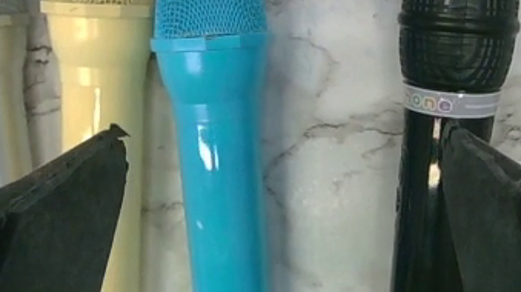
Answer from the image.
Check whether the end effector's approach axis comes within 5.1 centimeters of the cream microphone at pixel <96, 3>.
No.
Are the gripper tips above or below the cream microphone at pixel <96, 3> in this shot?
Below.
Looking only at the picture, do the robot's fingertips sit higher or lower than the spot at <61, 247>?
Higher.
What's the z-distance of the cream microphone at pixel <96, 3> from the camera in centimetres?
23.7 centimeters.
